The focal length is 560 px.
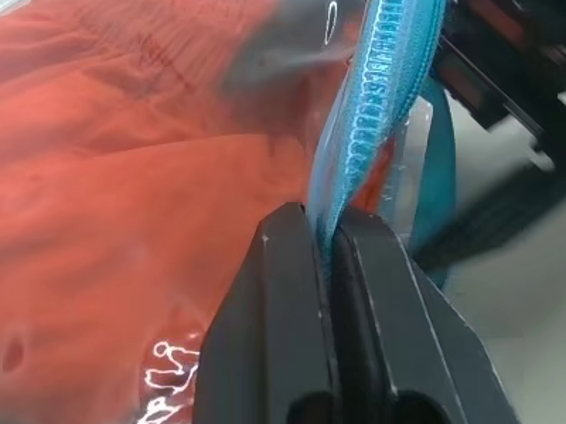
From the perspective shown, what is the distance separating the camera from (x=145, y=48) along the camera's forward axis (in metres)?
0.163

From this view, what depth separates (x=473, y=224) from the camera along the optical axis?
172 mm

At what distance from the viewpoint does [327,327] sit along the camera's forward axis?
0.065 metres

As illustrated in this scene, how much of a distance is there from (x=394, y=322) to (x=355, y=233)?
0.016 metres

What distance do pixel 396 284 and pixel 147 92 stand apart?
0.355 feet

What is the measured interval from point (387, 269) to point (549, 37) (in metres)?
0.117

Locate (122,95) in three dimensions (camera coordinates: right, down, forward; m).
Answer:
(-0.045, -0.033, 0.154)

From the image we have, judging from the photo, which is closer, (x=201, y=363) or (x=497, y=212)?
(x=201, y=363)

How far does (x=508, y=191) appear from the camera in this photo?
0.175m

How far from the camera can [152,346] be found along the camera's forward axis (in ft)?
0.347

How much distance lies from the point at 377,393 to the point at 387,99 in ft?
0.156

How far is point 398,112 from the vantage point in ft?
0.303

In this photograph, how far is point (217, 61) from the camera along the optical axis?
0.158 m

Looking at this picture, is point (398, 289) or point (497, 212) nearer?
point (398, 289)

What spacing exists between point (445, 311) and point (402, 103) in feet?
0.127

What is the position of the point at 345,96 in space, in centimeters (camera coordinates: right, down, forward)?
(1.0, -1.9, 9.0)

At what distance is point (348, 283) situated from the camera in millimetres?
73

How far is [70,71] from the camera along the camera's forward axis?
15.9 centimetres

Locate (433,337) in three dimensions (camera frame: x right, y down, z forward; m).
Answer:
(0.017, 0.014, 0.065)
